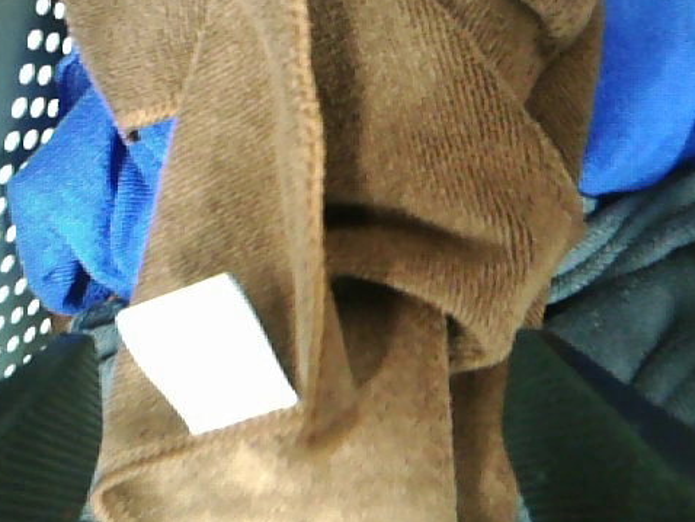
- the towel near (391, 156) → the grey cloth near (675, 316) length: 100 mm.
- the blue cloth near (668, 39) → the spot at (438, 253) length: 91 mm.
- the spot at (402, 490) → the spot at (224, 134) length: 85 mm.
